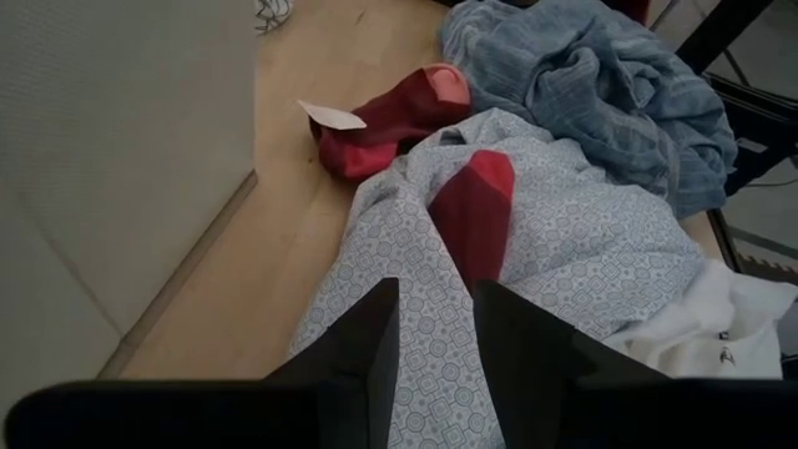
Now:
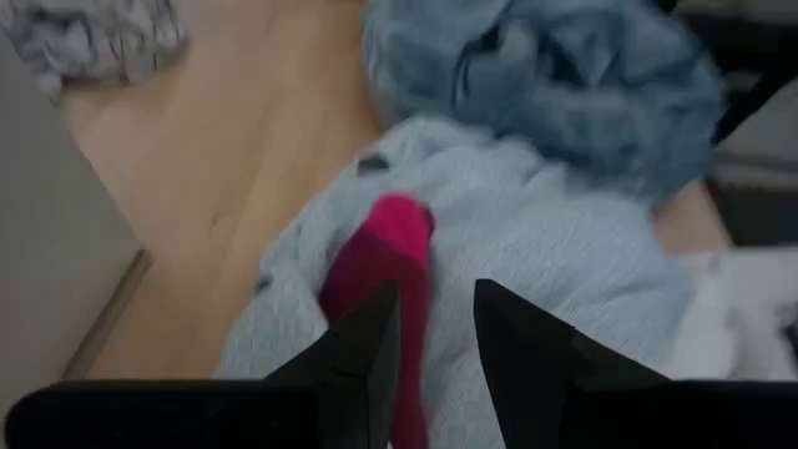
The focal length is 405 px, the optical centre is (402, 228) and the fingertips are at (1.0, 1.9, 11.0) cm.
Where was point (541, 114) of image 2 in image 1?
[598, 121]
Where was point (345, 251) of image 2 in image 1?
[451, 181]
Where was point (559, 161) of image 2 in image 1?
[599, 167]
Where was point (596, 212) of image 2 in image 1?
[638, 195]
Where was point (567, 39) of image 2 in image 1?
[624, 69]
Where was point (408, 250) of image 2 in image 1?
[500, 188]
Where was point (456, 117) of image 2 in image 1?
[523, 117]
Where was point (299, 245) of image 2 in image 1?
[409, 173]
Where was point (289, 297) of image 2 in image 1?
[412, 204]
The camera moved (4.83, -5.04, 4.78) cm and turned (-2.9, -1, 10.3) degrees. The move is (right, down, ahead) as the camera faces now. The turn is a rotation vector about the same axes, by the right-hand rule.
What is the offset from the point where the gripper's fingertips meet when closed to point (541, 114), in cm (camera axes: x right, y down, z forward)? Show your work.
Match in image 1: (598, 121)
Lens distortion: small
Without the rotation = (598, 121) rotated by (2.9, 1, -10.3) degrees = (585, 63)
Shift in y = 63 - 114 = -51 px
Pixels from centre = 63 - 228 = -165 px
Depth = (focal length * move down - pixels from centre * move ahead) / shift = (405 * (-5.04) - (-165) * 4.78) / (-51) = (-2041.2 - (-788.7)) / (-51) = -1252.5 / (-51) = 24.6 cm
Right of the camera = (x - centre x) * depth / focal length = (541 - 402) * 24.6 / 405 = 8.4 cm
Down from the camera = (y - centre y) * depth / focal length = (114 - 228) * 24.6 / 405 = -6.9 cm
Offset = (right, down, depth) - fingertips = (8.4, -6.9, 24.6) - (1.0, 1.9, 11.0) = (7.4, -8.8, 13.6) cm
Between the fingers? no
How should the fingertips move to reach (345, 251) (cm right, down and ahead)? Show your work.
Match in image 1: (451, 181)
Lens distortion: small
Without the rotation = (451, 181) rotated by (2.9, 1, -10.3) degrees = (447, 151)
Shift in x = 447 - 345 = 102 px
Pixels from centre = 447 - 402 = 45 px
Depth = (focal length * move right - pixels from centre * move ahead) / shift = (405 * 4.83 - 45 * 4.78) / 102 = (1956.15 - 215.1) / 102 = 1741.05 / 102 = 17.1 cm
Right of the camera = (x - centre x) * depth / focal length = (345 - 402) * 17.1 / 405 = -2.4 cm
Down from the camera = (y - centre y) * depth / focal length = (251 - 228) * 17.1 / 405 = 1.0 cm
Offset = (right, down, depth) - fingertips = (-2.4, 1.0, 17.1) - (1.0, 1.9, 11.0) = (-3.4, -0.9, 6.1) cm
Between the fingers? no
